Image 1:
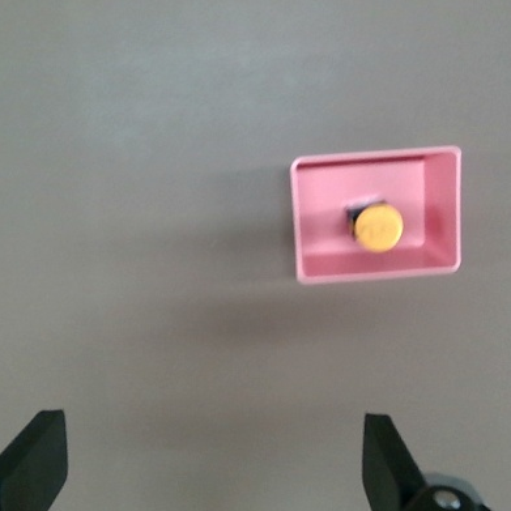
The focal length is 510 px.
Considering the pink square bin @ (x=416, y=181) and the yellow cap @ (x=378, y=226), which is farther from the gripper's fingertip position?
The pink square bin

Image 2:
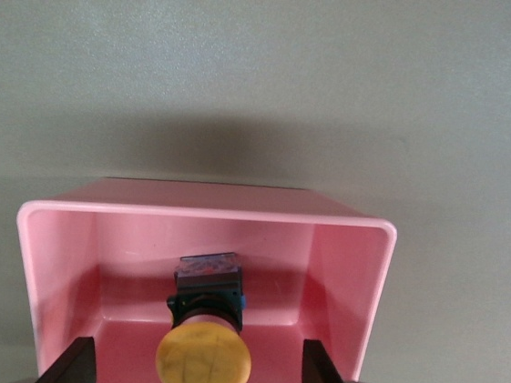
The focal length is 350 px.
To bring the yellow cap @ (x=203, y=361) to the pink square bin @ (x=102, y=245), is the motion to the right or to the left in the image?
Left

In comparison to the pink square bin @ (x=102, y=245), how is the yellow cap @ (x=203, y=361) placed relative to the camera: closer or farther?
Closer

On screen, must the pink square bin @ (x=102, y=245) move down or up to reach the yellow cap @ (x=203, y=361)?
Down

